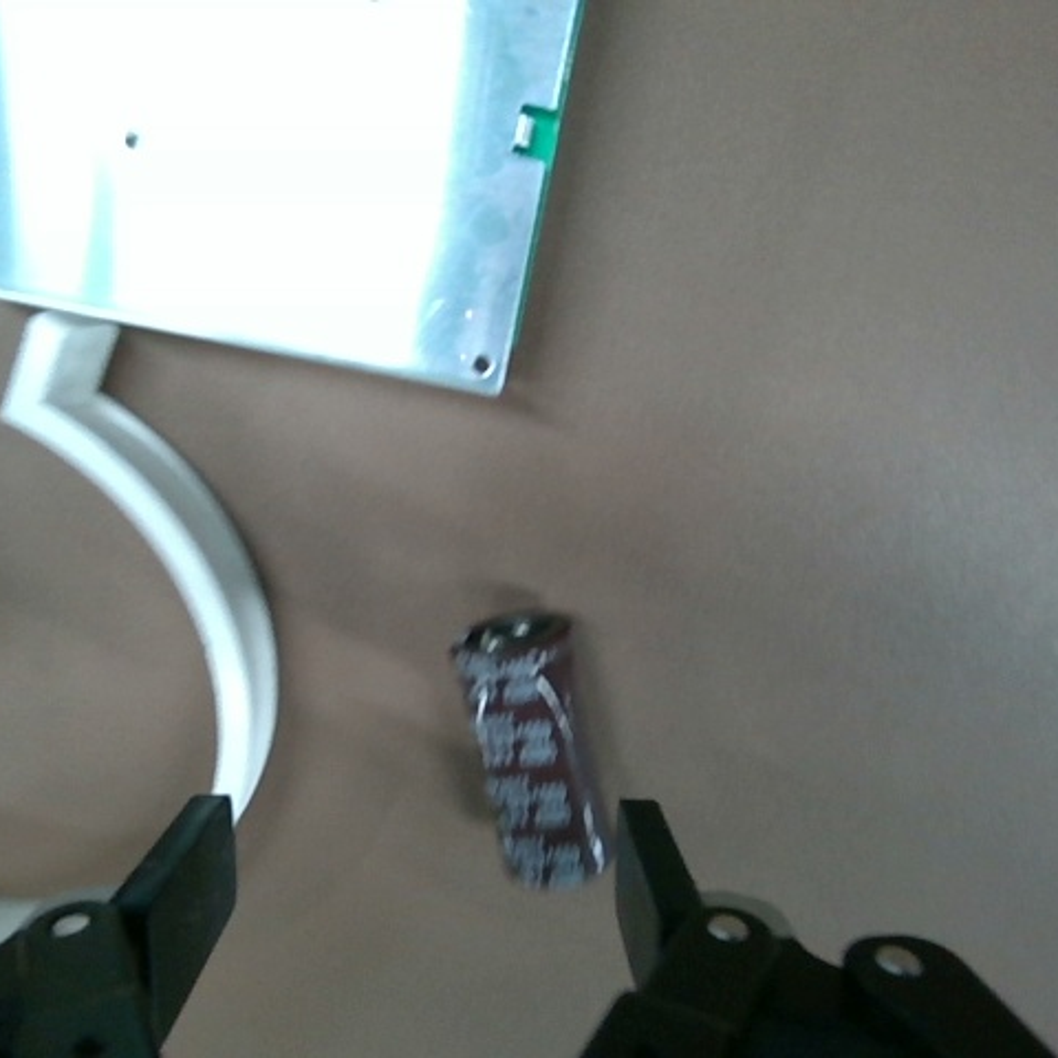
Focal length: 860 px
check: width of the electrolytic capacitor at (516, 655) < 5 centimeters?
Yes.
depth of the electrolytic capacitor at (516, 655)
About 7.8 inches.
